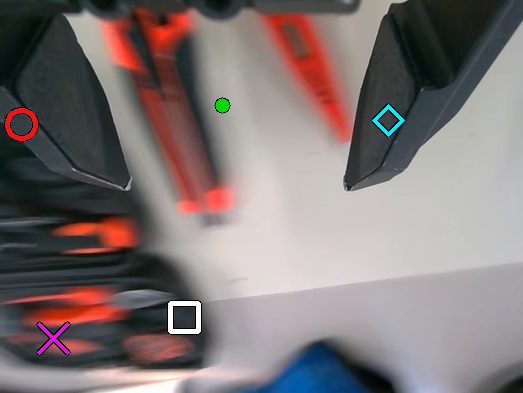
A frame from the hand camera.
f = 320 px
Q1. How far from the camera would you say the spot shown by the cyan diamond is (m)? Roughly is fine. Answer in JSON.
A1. {"value_m": 0.07}

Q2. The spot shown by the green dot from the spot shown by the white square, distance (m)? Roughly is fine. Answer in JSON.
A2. {"value_m": 0.19}

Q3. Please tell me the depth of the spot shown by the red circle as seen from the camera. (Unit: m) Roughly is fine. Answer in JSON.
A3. {"value_m": 0.06}

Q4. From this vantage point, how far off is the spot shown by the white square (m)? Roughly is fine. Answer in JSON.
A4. {"value_m": 0.27}

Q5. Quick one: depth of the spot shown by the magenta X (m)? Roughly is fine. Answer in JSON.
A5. {"value_m": 0.29}

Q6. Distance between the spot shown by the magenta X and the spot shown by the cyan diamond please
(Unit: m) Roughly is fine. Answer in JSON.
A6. {"value_m": 0.34}

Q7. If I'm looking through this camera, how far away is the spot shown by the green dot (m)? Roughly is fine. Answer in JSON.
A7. {"value_m": 0.16}

